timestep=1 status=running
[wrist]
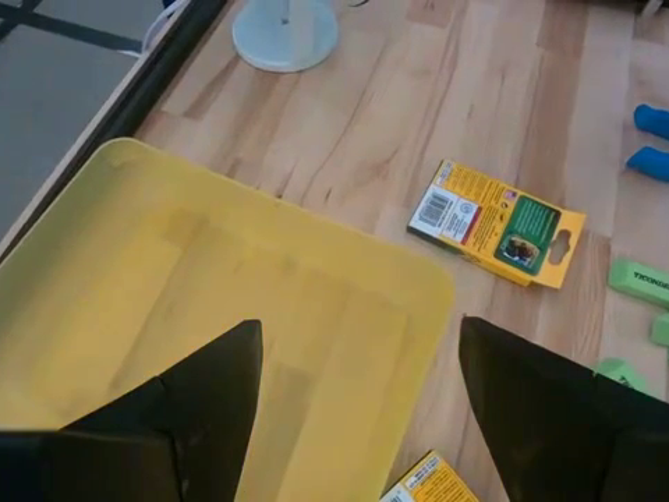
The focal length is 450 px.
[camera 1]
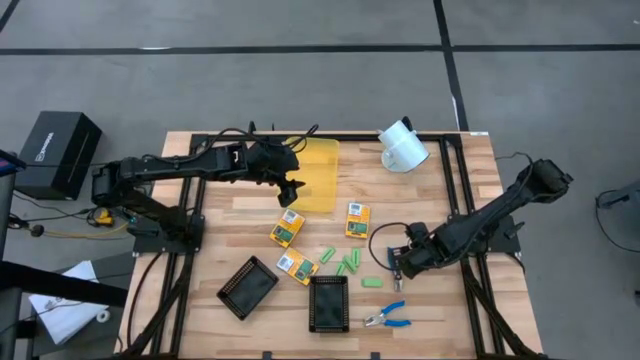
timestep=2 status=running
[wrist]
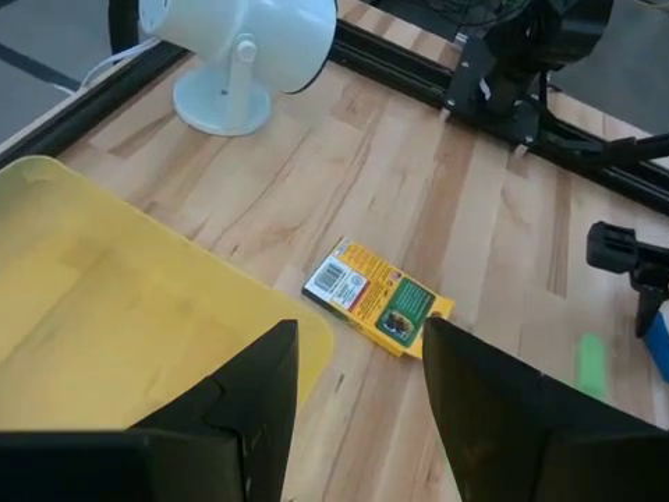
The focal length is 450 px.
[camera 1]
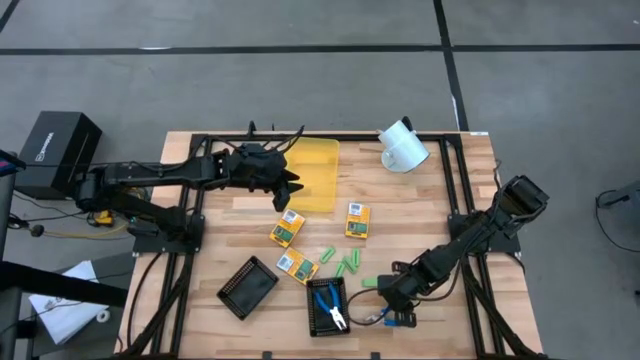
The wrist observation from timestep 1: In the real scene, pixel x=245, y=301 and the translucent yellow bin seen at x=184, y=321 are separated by 1.8 inches, point to point.
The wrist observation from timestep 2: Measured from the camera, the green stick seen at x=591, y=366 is 16.1 inches away.
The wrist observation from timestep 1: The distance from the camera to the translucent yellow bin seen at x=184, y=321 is 12.7 inches.
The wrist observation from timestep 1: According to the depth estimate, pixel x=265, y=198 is 11.4 inches from the camera.
